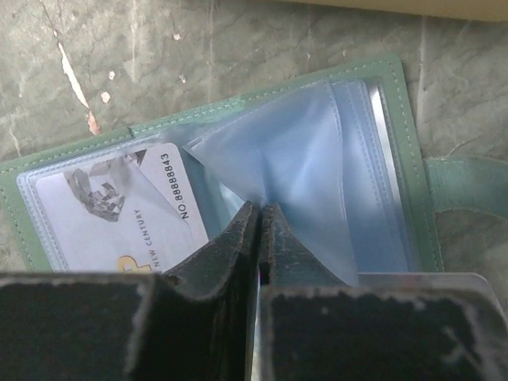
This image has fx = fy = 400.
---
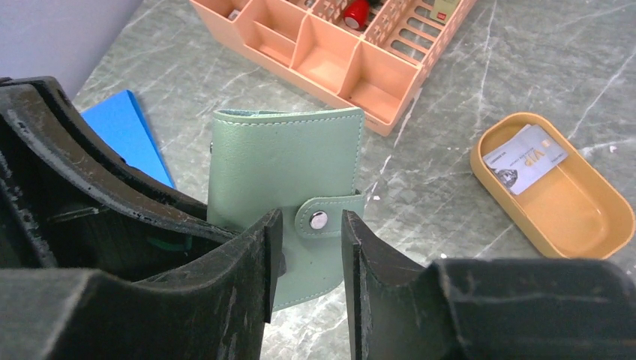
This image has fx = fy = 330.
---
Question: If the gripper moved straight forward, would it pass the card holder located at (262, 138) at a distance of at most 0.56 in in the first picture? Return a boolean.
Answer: false

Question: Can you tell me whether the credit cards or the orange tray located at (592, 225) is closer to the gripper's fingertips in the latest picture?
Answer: the credit cards

